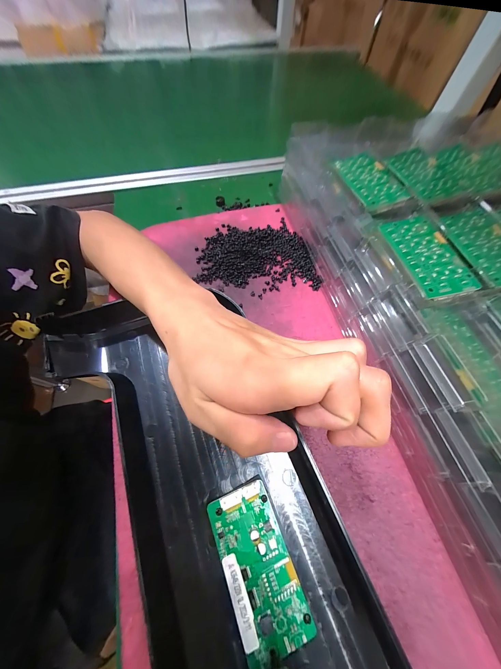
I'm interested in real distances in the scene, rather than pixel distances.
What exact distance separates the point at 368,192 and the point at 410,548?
332mm

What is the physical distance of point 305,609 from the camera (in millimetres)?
155

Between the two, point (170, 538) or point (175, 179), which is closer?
point (170, 538)

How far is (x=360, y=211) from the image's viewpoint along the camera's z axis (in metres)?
0.230

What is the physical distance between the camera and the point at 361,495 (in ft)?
0.637

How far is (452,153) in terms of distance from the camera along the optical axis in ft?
0.939

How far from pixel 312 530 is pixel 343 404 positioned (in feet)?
0.527

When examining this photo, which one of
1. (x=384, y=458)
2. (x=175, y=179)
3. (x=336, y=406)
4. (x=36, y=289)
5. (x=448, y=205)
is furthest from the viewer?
(x=175, y=179)

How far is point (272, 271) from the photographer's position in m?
0.299

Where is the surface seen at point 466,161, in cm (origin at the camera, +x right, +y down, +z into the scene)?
(26.7, -21.4, 27.7)

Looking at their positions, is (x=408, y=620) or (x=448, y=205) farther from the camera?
(x=448, y=205)

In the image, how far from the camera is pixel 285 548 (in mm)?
170

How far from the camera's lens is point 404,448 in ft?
0.695

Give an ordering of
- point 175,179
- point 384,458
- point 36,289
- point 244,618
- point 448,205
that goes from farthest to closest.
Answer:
point 175,179
point 448,205
point 36,289
point 384,458
point 244,618

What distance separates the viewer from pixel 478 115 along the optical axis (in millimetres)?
359

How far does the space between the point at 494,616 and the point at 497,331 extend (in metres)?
0.207

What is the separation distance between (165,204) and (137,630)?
47.8 cm

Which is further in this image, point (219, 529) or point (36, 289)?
point (36, 289)

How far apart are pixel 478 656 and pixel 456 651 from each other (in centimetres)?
1.6

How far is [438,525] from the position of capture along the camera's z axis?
0.599 feet

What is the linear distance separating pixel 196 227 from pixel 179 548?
0.358 m

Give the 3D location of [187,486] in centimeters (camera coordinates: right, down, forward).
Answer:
(-5.4, 12.8, 19.0)

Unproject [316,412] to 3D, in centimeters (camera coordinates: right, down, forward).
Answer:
(2.8, 3.3, 9.5)
